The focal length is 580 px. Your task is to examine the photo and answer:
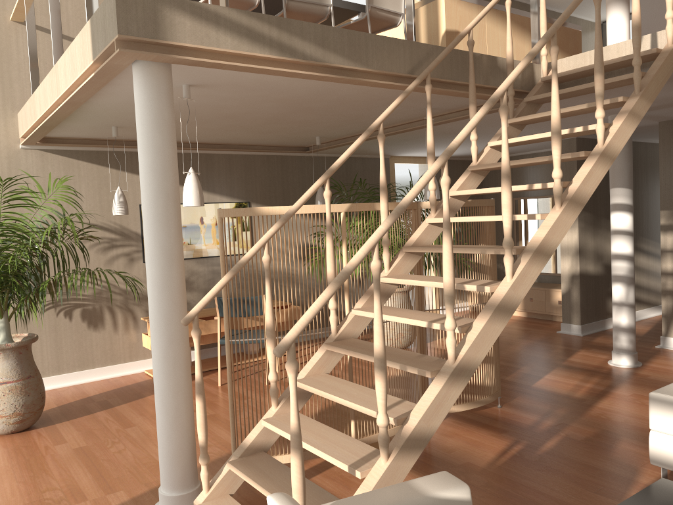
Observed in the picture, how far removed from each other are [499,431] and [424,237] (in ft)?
4.98

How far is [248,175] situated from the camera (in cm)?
703

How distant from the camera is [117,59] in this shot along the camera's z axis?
9.58ft

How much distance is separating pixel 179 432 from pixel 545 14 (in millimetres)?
3948

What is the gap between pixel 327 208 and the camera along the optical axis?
3351mm

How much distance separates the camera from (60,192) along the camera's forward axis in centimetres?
583

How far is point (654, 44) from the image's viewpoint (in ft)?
12.9

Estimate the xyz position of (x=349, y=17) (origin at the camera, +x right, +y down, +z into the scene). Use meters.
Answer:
(0.12, -2.17, 5.38)

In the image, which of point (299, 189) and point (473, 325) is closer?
point (473, 325)

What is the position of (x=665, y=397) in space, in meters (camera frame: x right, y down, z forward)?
(1.67, 0.74, 2.96)

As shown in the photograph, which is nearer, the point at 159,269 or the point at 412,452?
the point at 412,452

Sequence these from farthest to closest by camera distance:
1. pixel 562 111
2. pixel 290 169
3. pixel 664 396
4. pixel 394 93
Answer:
pixel 290 169
pixel 394 93
pixel 562 111
pixel 664 396

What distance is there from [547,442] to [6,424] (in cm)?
395

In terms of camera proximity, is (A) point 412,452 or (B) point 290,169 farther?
(B) point 290,169

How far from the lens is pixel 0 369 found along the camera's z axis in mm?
4432

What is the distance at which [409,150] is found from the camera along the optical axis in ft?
25.2

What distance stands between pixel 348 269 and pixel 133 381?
14.5ft

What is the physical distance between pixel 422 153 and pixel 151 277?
5758mm

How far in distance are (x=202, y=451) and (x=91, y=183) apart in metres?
3.96

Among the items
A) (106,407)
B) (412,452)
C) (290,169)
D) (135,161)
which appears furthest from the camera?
(290,169)

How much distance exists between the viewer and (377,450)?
2624 mm

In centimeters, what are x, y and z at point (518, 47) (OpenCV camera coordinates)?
(190, -214, 608)

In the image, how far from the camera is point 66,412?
5015 millimetres
